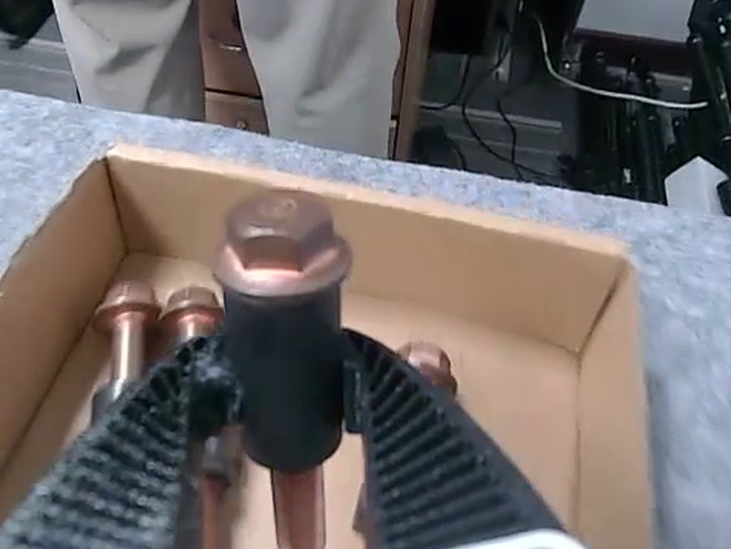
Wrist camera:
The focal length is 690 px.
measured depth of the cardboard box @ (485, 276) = 19.8cm
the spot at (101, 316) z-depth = 19.4cm
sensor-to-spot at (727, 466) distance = 19.2cm
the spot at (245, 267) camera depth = 10.4cm
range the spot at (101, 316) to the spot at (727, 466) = 17.5cm
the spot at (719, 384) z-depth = 20.8cm
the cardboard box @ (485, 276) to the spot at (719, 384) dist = 7.7cm
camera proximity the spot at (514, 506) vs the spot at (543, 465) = The spot at (514, 506)
